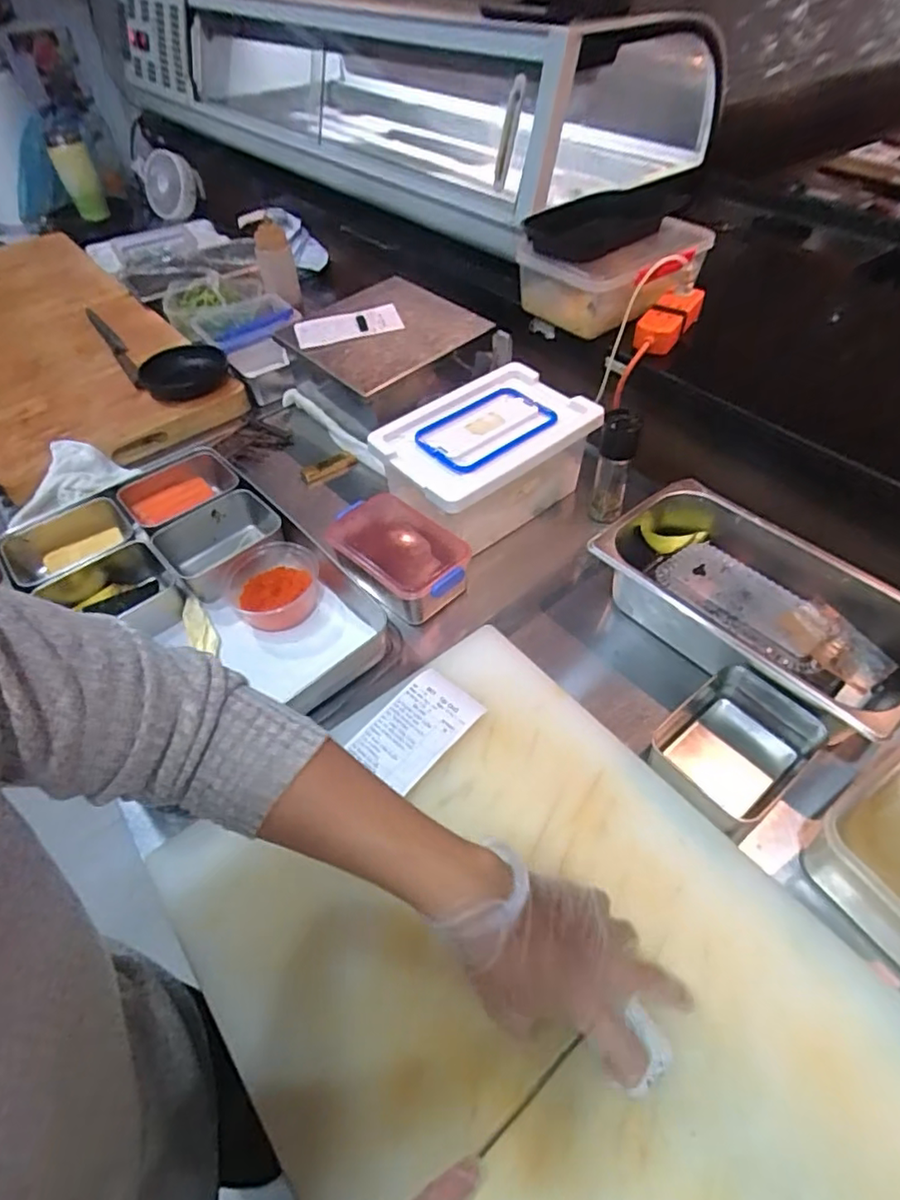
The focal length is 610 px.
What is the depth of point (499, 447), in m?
0.73
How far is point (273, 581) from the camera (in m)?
0.68
